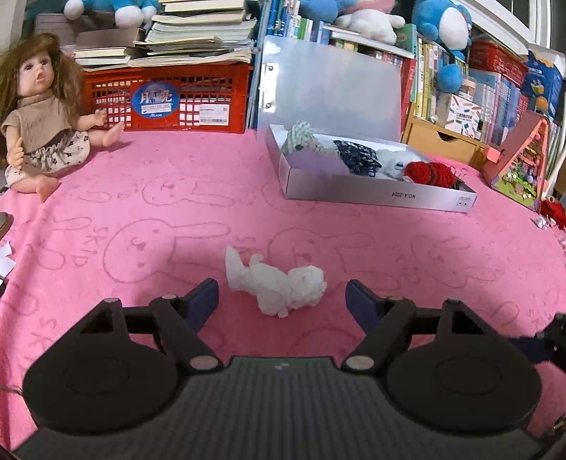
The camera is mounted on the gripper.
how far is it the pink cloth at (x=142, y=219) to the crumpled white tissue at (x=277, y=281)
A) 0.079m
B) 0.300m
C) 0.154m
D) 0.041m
C
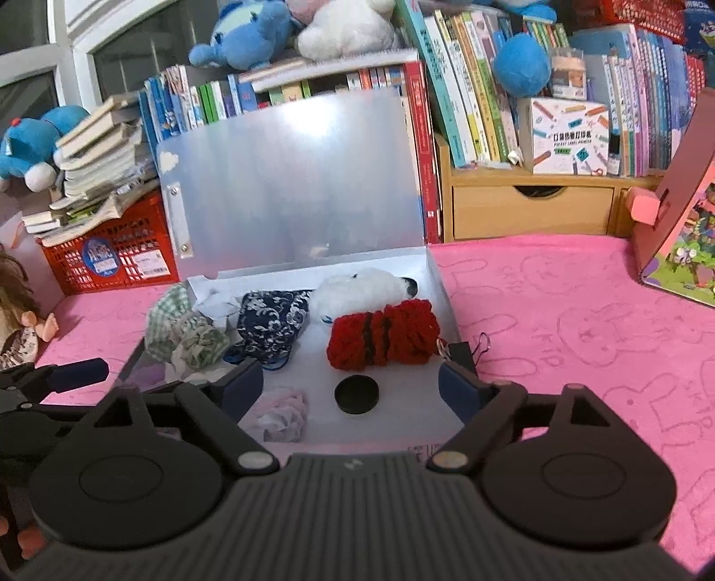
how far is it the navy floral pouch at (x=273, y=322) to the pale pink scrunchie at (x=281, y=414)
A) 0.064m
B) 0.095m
B
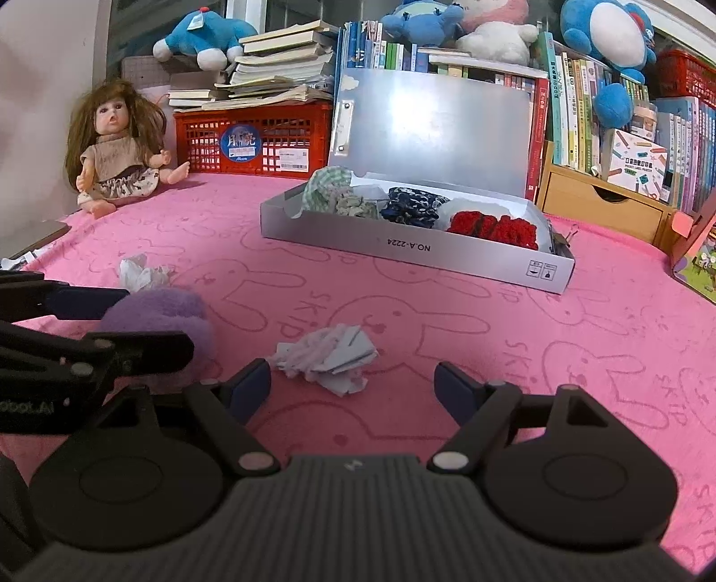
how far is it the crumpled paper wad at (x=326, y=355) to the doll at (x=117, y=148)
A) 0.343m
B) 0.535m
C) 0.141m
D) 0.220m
B
